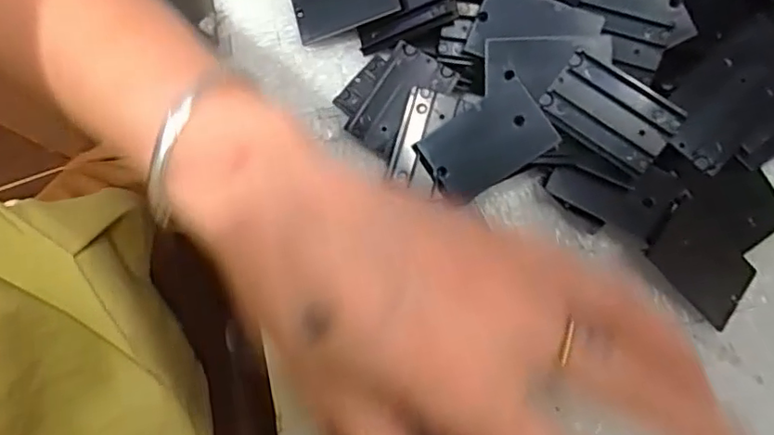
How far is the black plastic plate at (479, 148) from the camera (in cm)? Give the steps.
Edge pixels: (432, 180), (540, 109)
True size: about 6.0 cm
Size in pixels = sqrt((540 - 432)^2 + (180 - 109)^2) = 129 px
Focal length: about 570 px
Distance = focal length * true size / size in pixels = 570 * 6.0 / 129 = 26.5 cm
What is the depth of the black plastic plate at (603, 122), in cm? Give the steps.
Edge pixels: (555, 78), (666, 148)
True size: about 5.9 cm
Size in pixels = sqrt((666 - 555)^2 + (148 - 78)^2) = 131 px
Distance = focal length * true size / size in pixels = 570 * 5.9 / 131 = 25.7 cm
